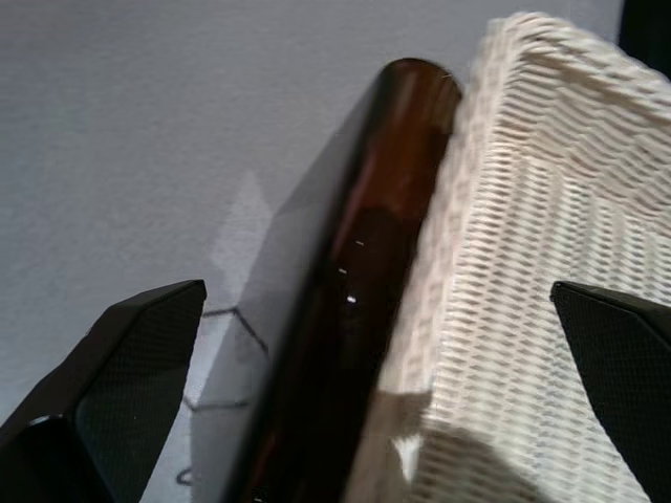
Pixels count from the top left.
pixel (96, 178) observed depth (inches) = 21.2
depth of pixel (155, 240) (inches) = 20.9
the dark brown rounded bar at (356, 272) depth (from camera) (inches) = 7.5
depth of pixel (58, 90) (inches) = 22.1
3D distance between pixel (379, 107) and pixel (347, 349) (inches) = 5.3
